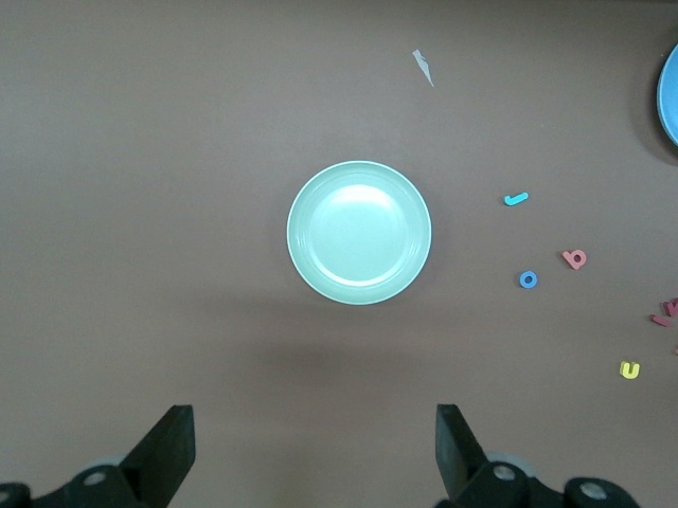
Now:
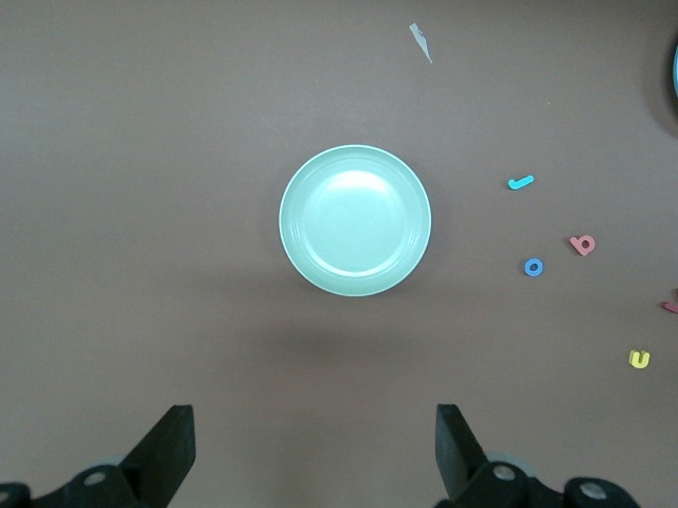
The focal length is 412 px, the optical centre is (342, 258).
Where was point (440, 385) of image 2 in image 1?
[438, 393]
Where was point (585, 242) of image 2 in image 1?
[577, 257]
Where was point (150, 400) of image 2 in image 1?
[155, 404]
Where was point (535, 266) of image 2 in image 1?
[530, 278]
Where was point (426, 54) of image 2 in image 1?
[428, 78]
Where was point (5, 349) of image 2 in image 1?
[15, 352]
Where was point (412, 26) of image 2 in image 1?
[415, 53]
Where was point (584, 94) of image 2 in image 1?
[575, 118]
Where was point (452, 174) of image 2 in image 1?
[452, 189]
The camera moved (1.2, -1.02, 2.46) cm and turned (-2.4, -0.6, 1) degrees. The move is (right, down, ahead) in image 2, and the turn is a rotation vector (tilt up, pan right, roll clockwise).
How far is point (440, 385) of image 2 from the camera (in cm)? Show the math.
In image 1: (438, 393)
Lens distortion: small
Corrected for the turn = (438, 393) rotated by (2.4, 0.6, -1) degrees = (443, 373)
Parallax in y = 373 - 385 = -12 px
Pixels from centre = 373 - 258 = 115 px
Depth = (focal length · move down - pixels from centre · move ahead) / parallax = (412 · (-1.02) - 115 · 2.46) / (-12) = (-420.24 - 282.9) / (-12) = -703.14 / (-12) = 58.6 cm
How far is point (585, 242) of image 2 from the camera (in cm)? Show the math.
In image 1: (577, 257)
Lens distortion: small
Corrected for the turn = (577, 257) rotated by (2.4, 0.6, -1) degrees = (583, 236)
Parallax in y = 236 - 242 = -6 px, too small to triangulate
Estimated depth ≈ 56.1 cm
